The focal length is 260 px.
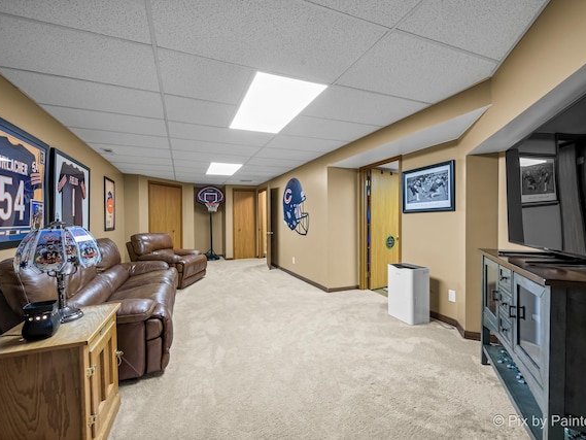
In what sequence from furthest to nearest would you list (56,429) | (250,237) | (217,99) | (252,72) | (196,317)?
(250,237), (196,317), (217,99), (252,72), (56,429)

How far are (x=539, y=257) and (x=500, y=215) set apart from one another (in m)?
0.91

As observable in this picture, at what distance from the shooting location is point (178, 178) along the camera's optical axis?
6.39 meters

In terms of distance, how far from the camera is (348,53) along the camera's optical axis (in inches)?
61.7

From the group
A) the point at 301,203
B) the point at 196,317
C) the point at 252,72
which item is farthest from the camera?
the point at 301,203

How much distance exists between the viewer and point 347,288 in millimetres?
4353

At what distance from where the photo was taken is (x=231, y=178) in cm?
650

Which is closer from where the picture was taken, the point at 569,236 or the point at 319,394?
the point at 569,236

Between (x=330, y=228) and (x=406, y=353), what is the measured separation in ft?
7.37

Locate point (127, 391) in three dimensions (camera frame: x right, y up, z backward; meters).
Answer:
(-1.15, -1.18, -1.75)

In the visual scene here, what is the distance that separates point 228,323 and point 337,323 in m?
1.24

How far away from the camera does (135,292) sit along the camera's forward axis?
2.63 m

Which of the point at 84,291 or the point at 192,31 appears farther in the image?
the point at 84,291

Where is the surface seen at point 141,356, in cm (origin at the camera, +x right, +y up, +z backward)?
(-110, -99, -184)

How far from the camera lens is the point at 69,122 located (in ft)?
8.39

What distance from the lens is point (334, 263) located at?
4.28 meters

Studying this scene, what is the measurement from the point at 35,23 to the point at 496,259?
9.69 ft

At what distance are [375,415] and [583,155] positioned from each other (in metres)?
1.74

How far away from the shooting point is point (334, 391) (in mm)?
1790

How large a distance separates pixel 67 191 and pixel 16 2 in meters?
2.16

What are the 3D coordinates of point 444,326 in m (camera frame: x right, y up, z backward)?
(1.64, -1.15, -2.89)

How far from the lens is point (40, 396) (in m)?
1.15

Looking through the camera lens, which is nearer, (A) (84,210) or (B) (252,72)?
(B) (252,72)
